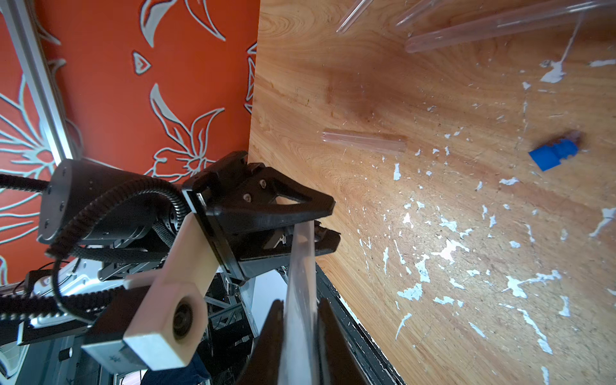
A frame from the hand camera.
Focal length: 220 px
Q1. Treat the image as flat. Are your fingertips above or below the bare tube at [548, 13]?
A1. Below

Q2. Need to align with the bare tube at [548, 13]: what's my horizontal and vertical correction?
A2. 176 millimetres right, 123 millimetres up

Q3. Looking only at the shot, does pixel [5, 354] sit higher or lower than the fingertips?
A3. Lower

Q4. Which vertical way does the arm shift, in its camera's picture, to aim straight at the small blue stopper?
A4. Up

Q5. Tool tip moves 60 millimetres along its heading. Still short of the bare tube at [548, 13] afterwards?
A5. Yes

